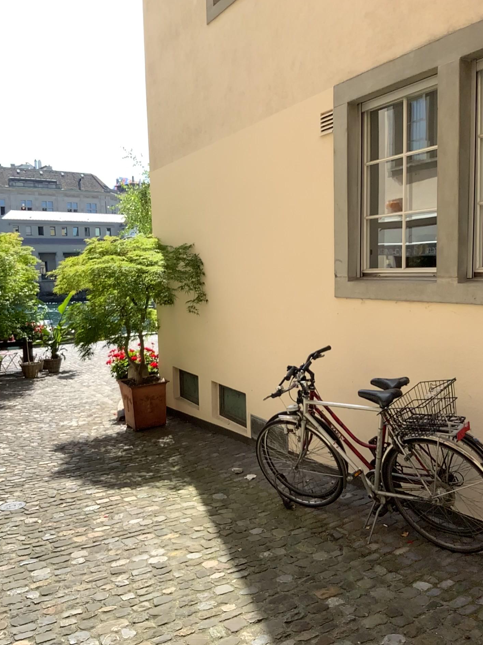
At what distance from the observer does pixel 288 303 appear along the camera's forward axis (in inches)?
183

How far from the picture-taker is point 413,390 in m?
3.53

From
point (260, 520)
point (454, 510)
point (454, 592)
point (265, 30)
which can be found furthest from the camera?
point (265, 30)

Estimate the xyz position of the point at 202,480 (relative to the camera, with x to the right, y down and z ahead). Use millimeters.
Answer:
(-325, 1296, 4493)

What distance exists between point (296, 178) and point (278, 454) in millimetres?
2306

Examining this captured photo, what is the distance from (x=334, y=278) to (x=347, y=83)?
1365mm

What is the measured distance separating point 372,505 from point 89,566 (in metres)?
1.79

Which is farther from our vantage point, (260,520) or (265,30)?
(265,30)

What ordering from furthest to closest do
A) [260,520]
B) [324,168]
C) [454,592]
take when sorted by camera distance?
[324,168] > [260,520] > [454,592]

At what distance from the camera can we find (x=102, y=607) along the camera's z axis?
2632 mm

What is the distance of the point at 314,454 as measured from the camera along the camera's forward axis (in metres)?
4.51

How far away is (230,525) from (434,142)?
2.80 metres

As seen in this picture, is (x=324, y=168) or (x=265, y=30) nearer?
(x=324, y=168)

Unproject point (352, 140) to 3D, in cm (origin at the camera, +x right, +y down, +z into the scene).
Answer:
(82, -134, 402)

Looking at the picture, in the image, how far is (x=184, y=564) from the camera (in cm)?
304

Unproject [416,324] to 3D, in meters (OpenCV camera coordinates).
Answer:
(1.12, 0.01, 3.50)

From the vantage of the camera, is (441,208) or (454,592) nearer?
(454,592)

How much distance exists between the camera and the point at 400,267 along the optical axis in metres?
4.19

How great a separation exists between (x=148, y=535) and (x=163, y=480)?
1.07 m

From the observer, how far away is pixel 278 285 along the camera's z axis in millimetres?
4758

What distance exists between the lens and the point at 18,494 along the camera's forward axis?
4.31 meters

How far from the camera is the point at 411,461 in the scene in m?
3.47

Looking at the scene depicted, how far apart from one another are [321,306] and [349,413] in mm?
862
